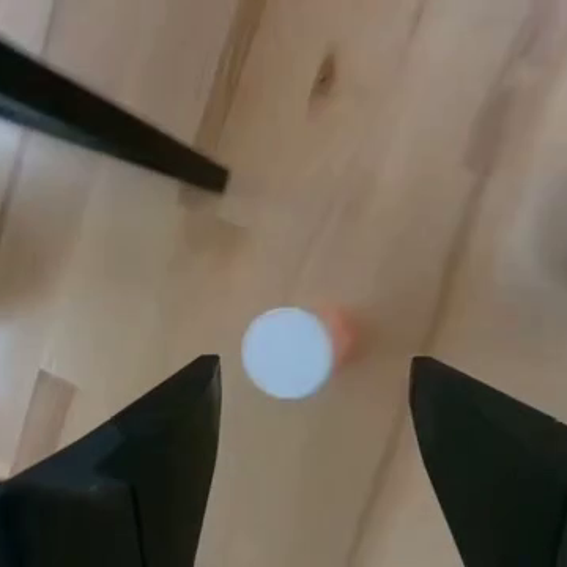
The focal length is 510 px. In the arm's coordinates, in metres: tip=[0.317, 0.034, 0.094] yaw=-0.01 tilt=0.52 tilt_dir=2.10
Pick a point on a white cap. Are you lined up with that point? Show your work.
White cap: pixel (289, 340)
Spot straight below the gripper: (364, 358)
Gap right in the image ~ -0.015 m
Gap up in the image ~ 0.007 m
Image right, in the arm's axes = (cos(yaw), sin(yaw)) = (cos(-0.01), sin(-0.01)) = (1.000, -0.010)
Image up, in the arm's axes = (-sin(yaw), cos(yaw)) = (0.010, 1.000)
Move = gap right * image right + gap up * image up = -0.015 * (1.000, -0.010) + 0.007 * (0.010, 1.000) = (-0.015, 0.007) m
Target = tip + move = (0.317, 0.034) + (-0.015, 0.007) = (0.302, 0.041) m
Length of the move = sqrt((-0.015)**2 + 0.007**2) = 0.017 m
Lined up (within 0.02 m)? 0.017 < 0.02, so yes
